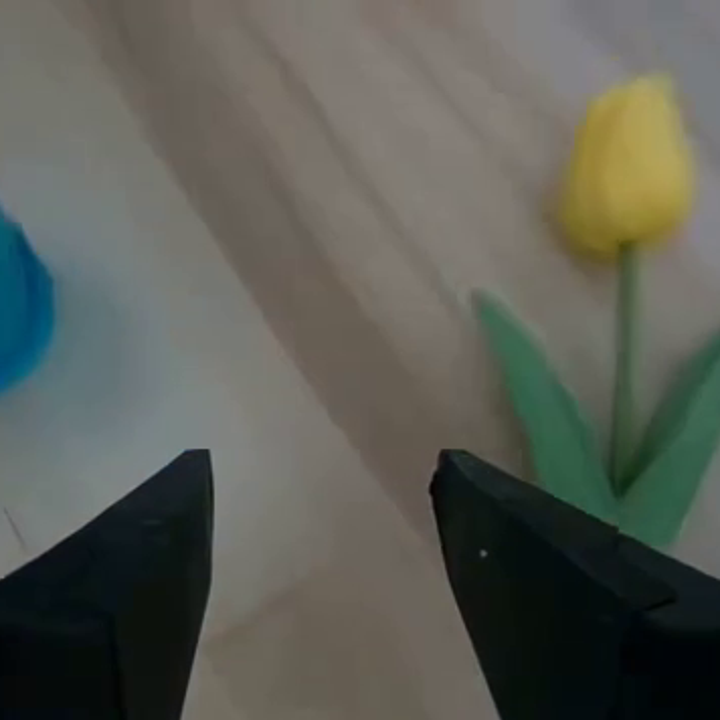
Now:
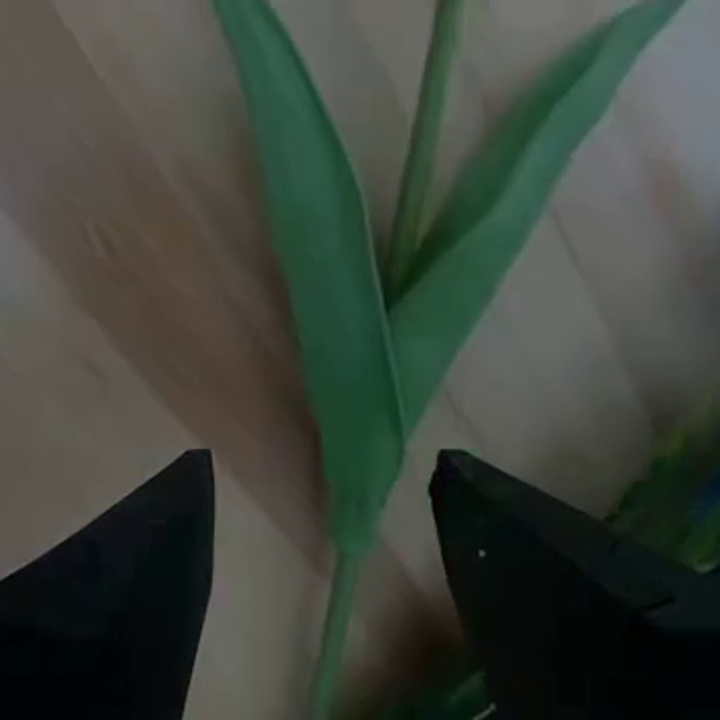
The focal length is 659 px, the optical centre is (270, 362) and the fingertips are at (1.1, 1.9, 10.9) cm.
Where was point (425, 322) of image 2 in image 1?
[647, 505]
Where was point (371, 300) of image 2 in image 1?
[605, 495]
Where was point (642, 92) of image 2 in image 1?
out of view
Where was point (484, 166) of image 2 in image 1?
[670, 405]
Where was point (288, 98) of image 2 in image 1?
[533, 378]
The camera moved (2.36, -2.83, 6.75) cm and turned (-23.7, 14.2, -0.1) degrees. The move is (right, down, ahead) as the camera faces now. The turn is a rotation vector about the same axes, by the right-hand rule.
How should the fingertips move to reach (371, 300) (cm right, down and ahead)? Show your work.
Same point in image 1: (605, 495)
Lens distortion: small
Without the rotation = (605, 495) rotated by (23.7, -14.2, 0.1) degrees = (418, 218)
Disparity in y = 218 - 300 = -82 px
Pixels from centre = 218 - 362 = -144 px
Depth = (focal length × move down - pixels from centre × move ahead) / disparity = (659 × (-2.83) - (-144) × 6.75) / (-82) = (-1864.97 - (-972)) / (-82) = -892.97 / (-82) = 10.9 cm
Right of the camera = (x - centre x) × depth / focal length = (371 - 270) × 10.9 / 659 = 1.7 cm
Down from the camera = (y - centre y) × depth / focal length = (300 - 362) × 10.9 / 659 = -1.0 cm
Offset = (right, down, depth) - fingertips = (1.7, -1.0, 10.9) - (1.1, 1.9, 10.9) = (0.6, -2.9, 0.0) cm
Between the fingers? no
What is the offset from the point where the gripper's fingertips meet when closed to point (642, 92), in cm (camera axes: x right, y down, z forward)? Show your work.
Same point in image 1: out of view, so can't triangulate
Estimated depth ≈ 12.8 cm
Right of the camera = (x - centre x) × depth / focal length = (642 - 270) × 12.8 / 659 = 7.2 cm
Down from the camera = (y - centre y) × depth / focal length = (92 - 362) × 12.8 / 659 = -5.2 cm
Offset = (right, down, depth) - fingertips = (7.2, -5.2, 12.8) - (1.1, 1.9, 10.9) = (6.1, -7.1, 1.9) cm
Between the fingers? no
